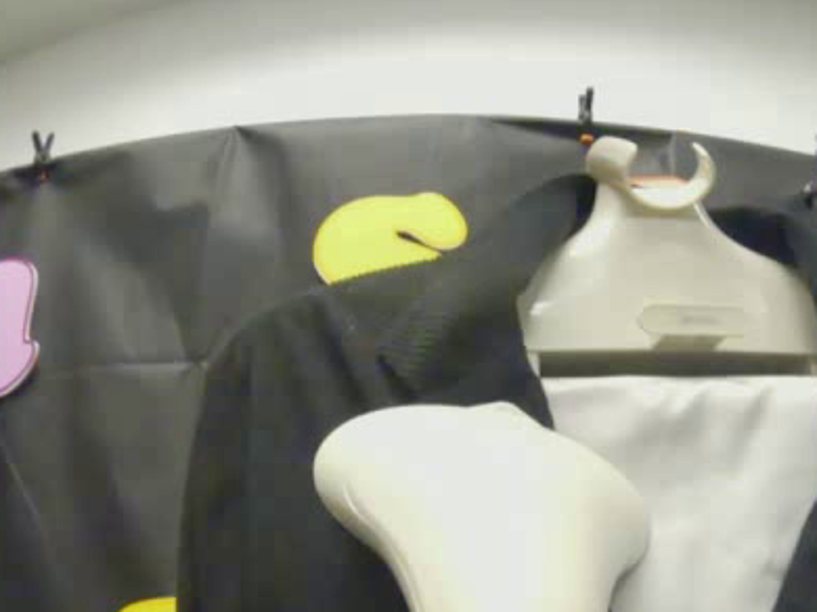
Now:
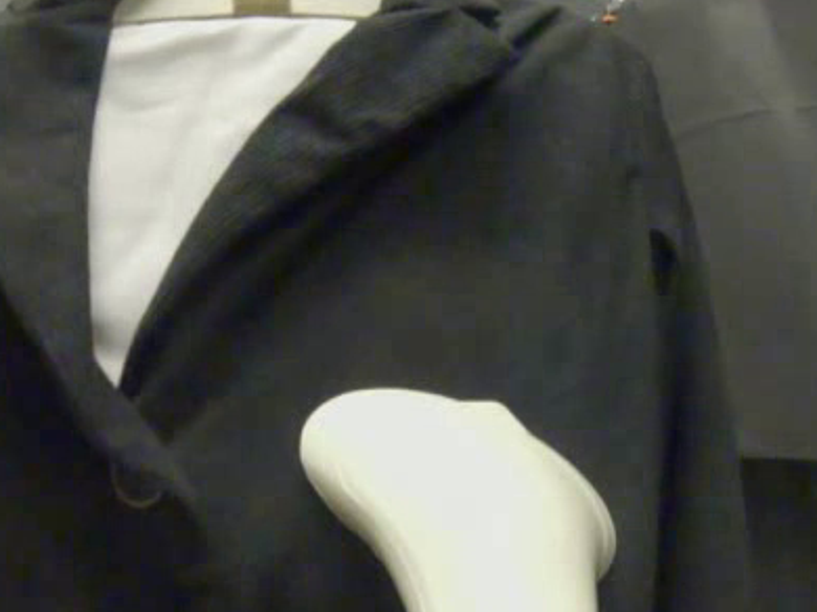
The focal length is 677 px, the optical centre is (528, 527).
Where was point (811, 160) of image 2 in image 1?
out of view
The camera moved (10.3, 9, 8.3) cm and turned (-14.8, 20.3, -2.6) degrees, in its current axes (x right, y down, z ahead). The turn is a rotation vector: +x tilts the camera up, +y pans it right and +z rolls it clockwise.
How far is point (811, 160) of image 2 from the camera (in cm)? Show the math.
Match in image 1: out of view, so can't triangulate
Depth by eye ≈ 44.8 cm
